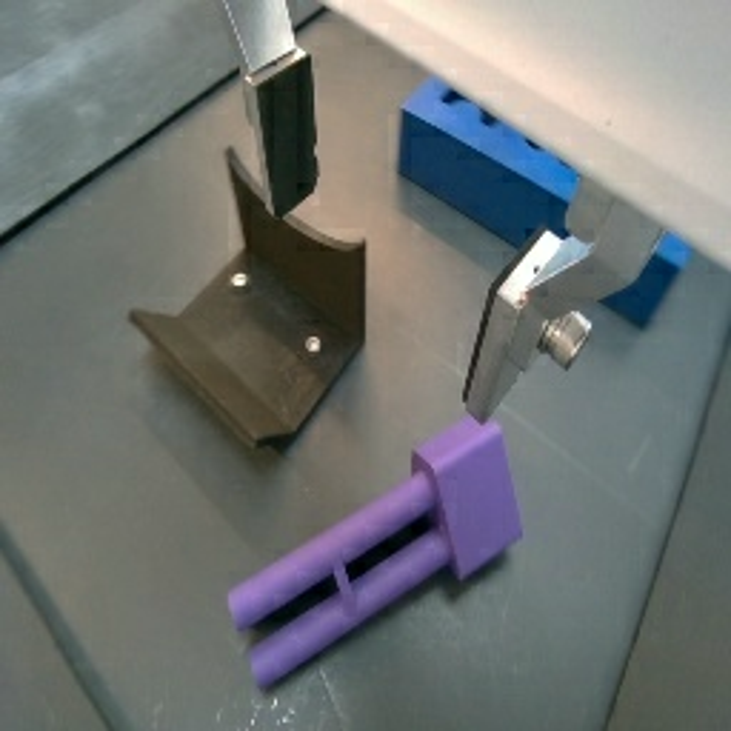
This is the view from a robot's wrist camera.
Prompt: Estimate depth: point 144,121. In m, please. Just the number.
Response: 0.433

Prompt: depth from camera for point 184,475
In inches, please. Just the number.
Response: 11.1

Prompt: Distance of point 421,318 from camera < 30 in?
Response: Yes.

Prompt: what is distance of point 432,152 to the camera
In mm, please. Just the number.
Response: 376

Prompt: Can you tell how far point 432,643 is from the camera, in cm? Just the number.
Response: 23.9

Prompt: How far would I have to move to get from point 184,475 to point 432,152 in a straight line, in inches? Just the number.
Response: 10.7

